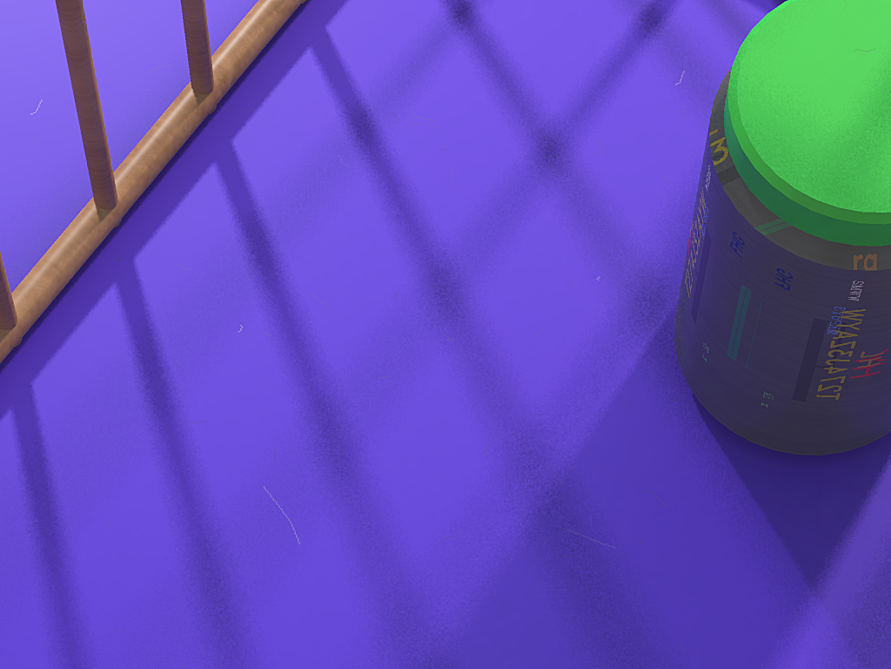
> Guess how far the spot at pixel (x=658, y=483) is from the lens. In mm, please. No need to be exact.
The camera is 817 mm from the spot at pixel (x=658, y=483).
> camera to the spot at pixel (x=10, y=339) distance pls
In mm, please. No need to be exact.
Around 824 mm.
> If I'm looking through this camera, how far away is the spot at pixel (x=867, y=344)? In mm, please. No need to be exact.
It's about 755 mm away.
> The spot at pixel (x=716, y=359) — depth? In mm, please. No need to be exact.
That's 793 mm.
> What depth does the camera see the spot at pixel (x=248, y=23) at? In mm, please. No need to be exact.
Roughly 868 mm.
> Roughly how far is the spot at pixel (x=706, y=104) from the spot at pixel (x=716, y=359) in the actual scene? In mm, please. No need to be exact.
Approximately 108 mm.
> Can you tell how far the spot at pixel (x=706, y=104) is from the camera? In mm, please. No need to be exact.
Roughly 871 mm from the viewpoint.
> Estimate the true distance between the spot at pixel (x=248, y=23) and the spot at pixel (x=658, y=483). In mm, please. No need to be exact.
roughly 182 mm
